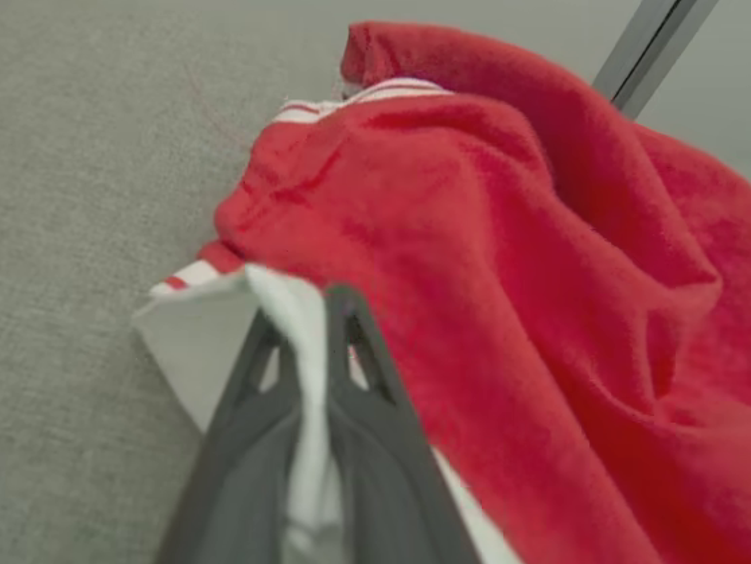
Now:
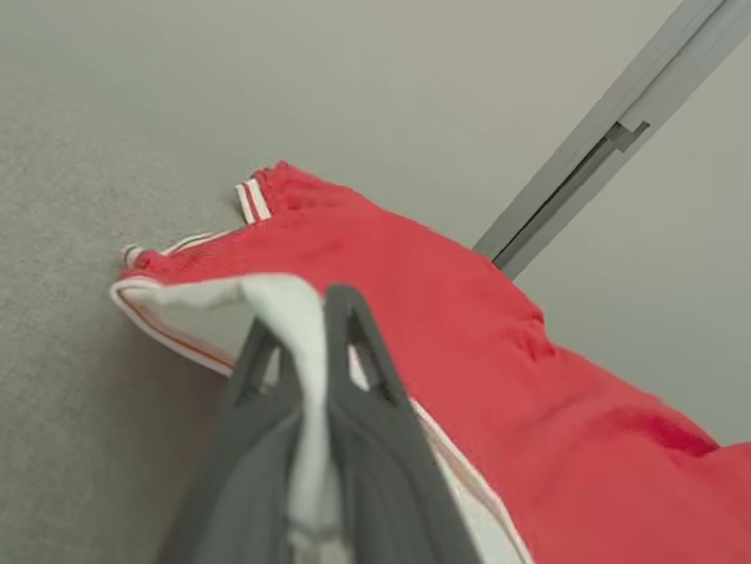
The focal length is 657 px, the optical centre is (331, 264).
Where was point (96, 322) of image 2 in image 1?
[240, 145]
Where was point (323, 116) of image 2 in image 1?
out of view
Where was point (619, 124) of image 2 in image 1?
out of view
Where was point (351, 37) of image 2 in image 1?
out of view
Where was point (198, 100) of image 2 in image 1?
out of view
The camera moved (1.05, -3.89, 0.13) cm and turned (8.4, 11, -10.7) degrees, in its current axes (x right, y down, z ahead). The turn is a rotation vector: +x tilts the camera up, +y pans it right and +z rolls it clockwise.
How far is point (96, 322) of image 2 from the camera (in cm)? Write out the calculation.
Match in image 1: (240, 145)
Lens distortion: small
Without the rotation = (240, 145) rotated by (-8.4, -11, 10.7) degrees = (125, 212)
Shift in y = 212 − 322 = -110 px
Pixels from centre = 212 − 264 = -52 px
Depth = (focal length × move down − pixels from centre × move ahead) ÷ shift = (657 × (-3.89) − (-52) × 0.13) ÷ (-110) = (-2555.73 − (-6.76)) ÷ (-110) = -2548.97 ÷ (-110) = 23.2 cm
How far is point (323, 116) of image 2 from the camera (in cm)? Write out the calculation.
Match in image 1: out of view, so can't triangulate
Depth by eye ≈ 64.4 cm
